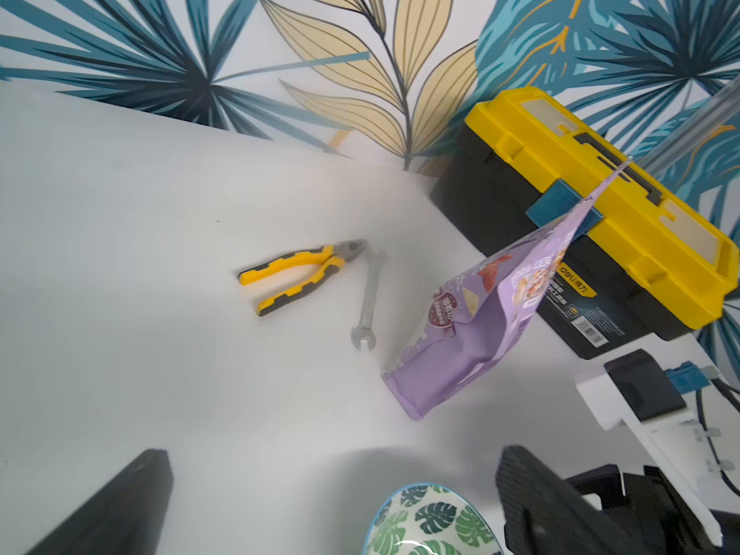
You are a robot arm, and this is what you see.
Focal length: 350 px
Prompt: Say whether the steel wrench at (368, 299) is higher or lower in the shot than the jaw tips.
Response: higher

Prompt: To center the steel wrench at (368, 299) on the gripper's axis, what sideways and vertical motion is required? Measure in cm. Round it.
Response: right 4 cm; down 13 cm

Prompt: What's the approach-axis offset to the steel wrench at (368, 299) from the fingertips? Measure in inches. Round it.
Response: 11 in

